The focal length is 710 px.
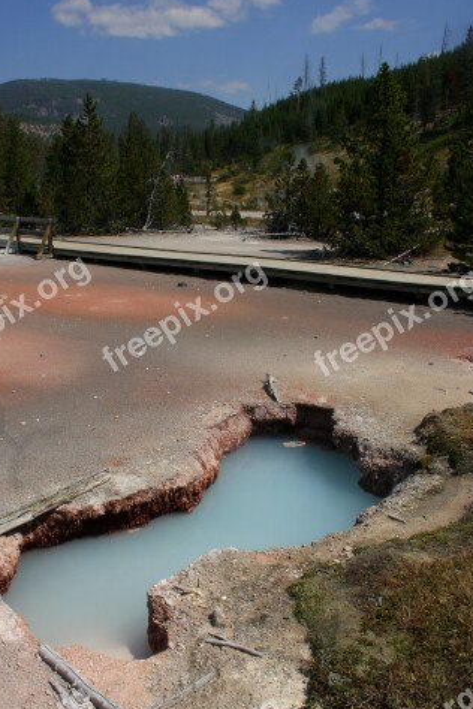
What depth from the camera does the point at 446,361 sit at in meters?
10.8

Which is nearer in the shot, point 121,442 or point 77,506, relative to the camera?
point 77,506

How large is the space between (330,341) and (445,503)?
6.15 metres

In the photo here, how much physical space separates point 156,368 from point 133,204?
24.4 metres

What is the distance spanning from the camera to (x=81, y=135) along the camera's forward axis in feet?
101

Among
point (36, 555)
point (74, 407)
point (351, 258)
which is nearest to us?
point (36, 555)

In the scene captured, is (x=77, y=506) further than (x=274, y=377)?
No

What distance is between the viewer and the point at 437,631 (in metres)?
4.24

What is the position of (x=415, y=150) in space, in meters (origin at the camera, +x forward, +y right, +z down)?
(21.36, 5.33, -6.09)

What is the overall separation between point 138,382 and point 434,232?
14.8m

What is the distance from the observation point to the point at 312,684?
13.1 feet

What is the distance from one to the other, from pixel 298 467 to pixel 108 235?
25699 millimetres

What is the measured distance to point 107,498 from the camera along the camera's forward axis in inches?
250

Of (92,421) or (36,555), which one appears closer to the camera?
(36,555)

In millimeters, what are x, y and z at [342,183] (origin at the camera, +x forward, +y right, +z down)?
(22067, 3257, -5291)

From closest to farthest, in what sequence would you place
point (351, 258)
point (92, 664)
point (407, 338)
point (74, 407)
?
point (92, 664), point (74, 407), point (407, 338), point (351, 258)

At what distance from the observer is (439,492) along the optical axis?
249 inches

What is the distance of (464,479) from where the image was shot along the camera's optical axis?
649 cm

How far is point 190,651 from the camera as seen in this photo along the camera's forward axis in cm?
439

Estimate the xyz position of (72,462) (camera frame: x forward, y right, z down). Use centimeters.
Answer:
(707, -164, 109)

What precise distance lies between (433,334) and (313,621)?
883cm

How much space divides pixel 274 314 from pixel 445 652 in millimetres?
10709

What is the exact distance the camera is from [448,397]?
9041mm
